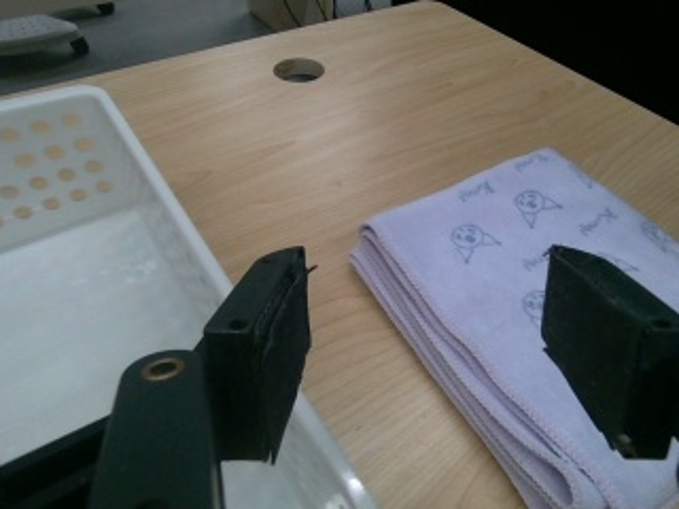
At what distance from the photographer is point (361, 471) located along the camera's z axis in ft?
0.685

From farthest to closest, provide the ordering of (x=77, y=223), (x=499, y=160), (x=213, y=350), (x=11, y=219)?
1. (x=499, y=160)
2. (x=77, y=223)
3. (x=11, y=219)
4. (x=213, y=350)

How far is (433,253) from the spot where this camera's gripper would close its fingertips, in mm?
151

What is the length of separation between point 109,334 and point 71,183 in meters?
0.100

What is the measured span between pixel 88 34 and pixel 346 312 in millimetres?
1951

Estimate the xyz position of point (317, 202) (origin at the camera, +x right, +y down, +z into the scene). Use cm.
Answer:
(-1.5, -3.7, 32.8)

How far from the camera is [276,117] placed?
39.9 cm

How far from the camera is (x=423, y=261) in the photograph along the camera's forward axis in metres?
0.254

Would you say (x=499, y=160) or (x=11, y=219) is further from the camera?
(x=499, y=160)

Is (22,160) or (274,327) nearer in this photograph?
(274,327)

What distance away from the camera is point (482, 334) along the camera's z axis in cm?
22.5

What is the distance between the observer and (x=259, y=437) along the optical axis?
7.4cm

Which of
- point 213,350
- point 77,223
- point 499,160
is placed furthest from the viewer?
point 499,160

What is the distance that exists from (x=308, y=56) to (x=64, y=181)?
27.8 centimetres

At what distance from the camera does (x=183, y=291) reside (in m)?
0.273

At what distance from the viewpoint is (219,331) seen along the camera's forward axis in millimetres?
71

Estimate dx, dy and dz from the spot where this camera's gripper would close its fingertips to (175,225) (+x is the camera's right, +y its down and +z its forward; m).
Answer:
(-0.090, -0.020, 0.092)

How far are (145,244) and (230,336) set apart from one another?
0.251 meters

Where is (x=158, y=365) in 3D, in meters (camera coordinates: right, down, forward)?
(-0.026, 0.016, 0.070)

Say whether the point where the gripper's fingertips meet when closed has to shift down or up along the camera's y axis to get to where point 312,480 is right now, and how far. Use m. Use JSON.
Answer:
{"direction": "down", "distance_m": 0.071}

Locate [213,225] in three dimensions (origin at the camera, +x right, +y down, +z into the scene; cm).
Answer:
(-8.2, -1.9, 31.3)

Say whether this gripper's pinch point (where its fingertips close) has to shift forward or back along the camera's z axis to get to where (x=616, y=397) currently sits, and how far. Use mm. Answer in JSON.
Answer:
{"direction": "back", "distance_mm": 41}

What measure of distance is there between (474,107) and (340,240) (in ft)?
0.680

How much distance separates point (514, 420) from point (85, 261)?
0.256 metres

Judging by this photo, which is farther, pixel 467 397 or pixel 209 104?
pixel 209 104

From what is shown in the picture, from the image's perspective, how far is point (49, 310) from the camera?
0.876 feet

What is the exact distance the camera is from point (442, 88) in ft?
1.426
